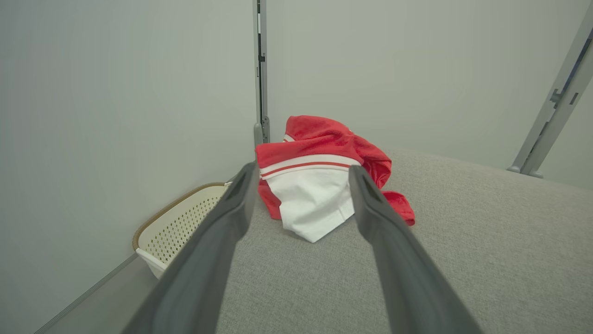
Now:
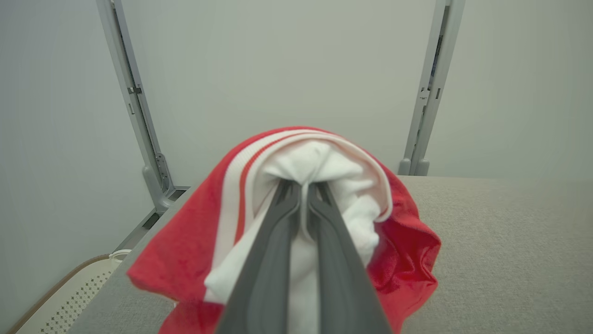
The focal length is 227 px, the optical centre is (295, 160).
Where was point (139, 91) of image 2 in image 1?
[262, 59]
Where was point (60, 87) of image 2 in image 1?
[219, 42]
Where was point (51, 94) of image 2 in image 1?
[213, 47]
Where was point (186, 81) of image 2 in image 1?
[304, 55]
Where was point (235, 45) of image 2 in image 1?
[357, 24]
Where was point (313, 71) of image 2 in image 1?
[431, 55]
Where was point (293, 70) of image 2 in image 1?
[409, 53]
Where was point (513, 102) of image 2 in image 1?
out of view
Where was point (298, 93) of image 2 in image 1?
[408, 77]
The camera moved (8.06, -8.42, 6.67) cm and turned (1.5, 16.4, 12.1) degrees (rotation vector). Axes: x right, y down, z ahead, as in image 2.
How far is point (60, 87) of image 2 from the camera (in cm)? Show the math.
Match in image 1: (219, 42)
Lens distortion: too large to triangulate
Estimated depth ≈ 48.5 cm
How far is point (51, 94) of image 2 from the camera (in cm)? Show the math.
Match in image 1: (213, 47)
Lens distortion: too large to triangulate
Estimated depth ≈ 46.7 cm
